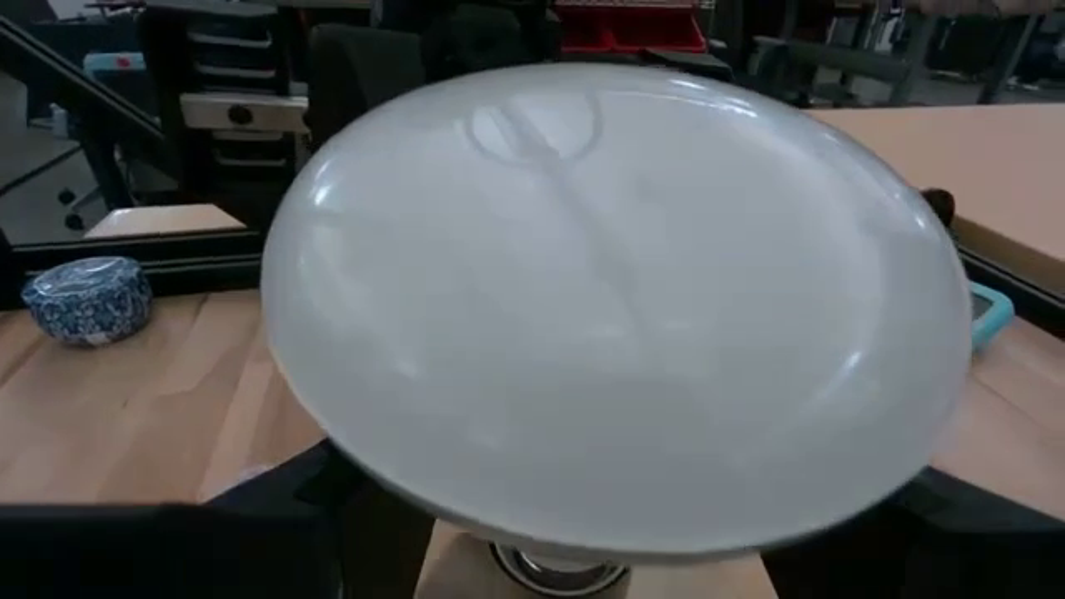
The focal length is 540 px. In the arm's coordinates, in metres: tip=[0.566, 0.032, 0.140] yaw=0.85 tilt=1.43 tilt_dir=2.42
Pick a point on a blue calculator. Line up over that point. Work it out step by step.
Blue calculator: pixel (992, 306)
Where the gripper would land: (590, 391)
Gap right in the picture ≈ 0.281 m
Gap up in the picture ≈ 0.215 m
Picture right, in the arm's axes = (cos(yaw), sin(yaw)) = (cos(0.85), sin(0.85)) = (0.660, 0.751)
Picture up, in the arm's axes = (-sin(yaw), cos(yaw)) = (-0.751, 0.660)
Move = gap right × picture right + gap up × picture up = 0.281 × (0.660, 0.751) + 0.215 × (-0.751, 0.660) = (0.024, 0.353) m
Goal = tip + move = (0.566, 0.032) + (0.024, 0.353) = (0.590, 0.385) m
Distance to move = √(0.024² + 0.353²) = 0.354 m
Lined up before the move (within 0.02 m)? 0.354 ≥ 0.02, so no
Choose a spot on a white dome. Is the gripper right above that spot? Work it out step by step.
White dome: pixel (616, 293)
Where the gripper would land: (590, 391)
Gap right in the picture ≈ 0.000 m
Gap up in the picture ≈ -0.028 m, after correcting for the viewing angle (in raw pixels, the point is above the landing spot)
Picture right, in the arm's axes = (cos(yaw), sin(yaw)) = (cos(0.85), sin(0.85)) = (0.660, 0.751)
Picture up, in the arm's axes = (-sin(yaw), cos(yaw)) = (-0.751, 0.660)
Move = gap right × picture right + gap up × picture up = 0.000 × (0.660, 0.751) + (-0.028) × (-0.751, 0.660) = (0.021, -0.018) m
Goal = tip + move = (0.566, 0.032) + (0.021, -0.018) = (0.587, 0.014) m
Distance to move = √(0.021² + (-0.018)²) = 0.028 m
Lined up (within 0.02 m)? 0.028 ≥ 0.02, so no
